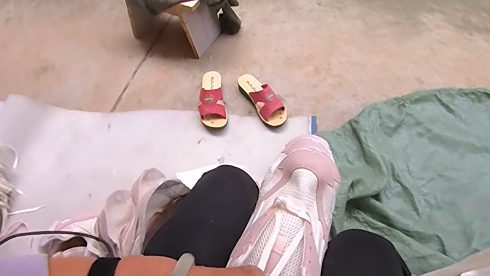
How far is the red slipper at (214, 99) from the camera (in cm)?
100.9
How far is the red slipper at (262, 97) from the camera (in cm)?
99.6
